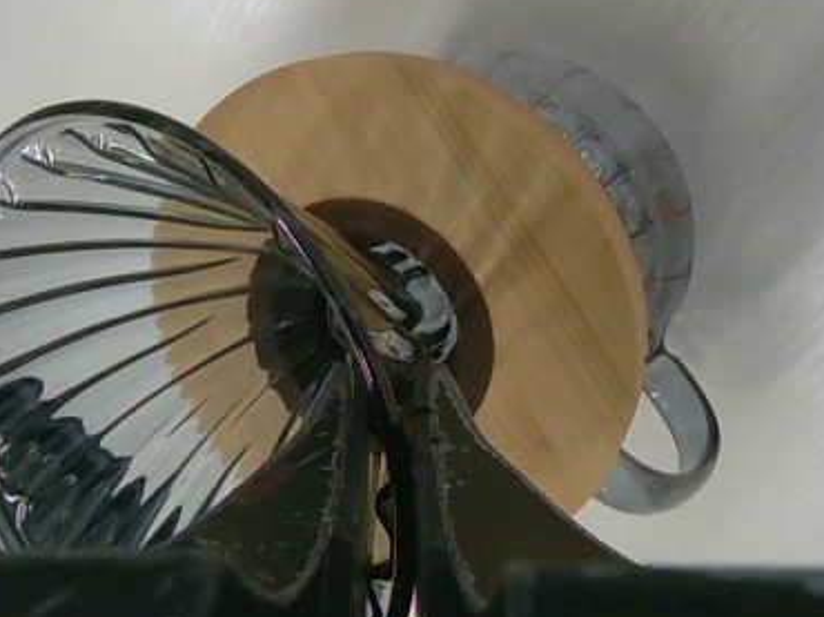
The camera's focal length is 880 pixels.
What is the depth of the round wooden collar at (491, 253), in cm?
17.6
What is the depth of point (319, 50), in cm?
29.5
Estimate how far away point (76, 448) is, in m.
0.184
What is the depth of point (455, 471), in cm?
9.5
